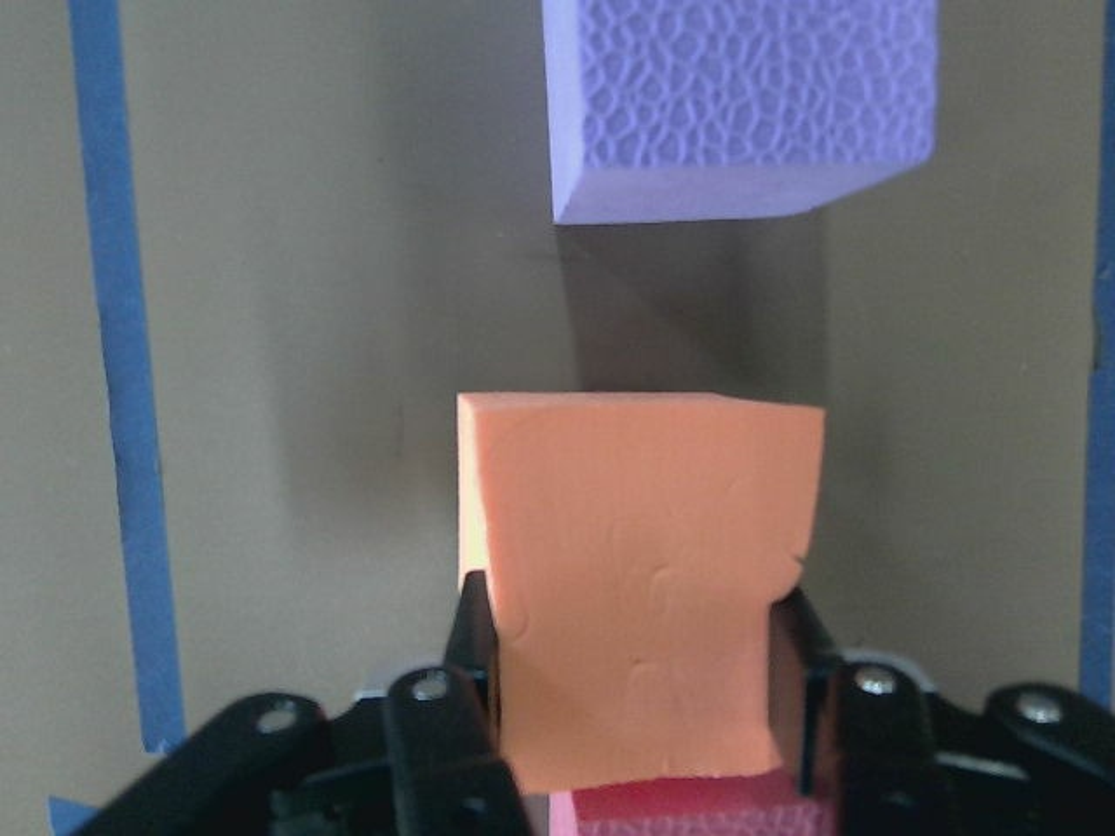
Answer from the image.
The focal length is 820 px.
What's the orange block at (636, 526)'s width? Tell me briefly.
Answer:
From the image, the width of the orange block at (636, 526) is estimated at 2.0 in.
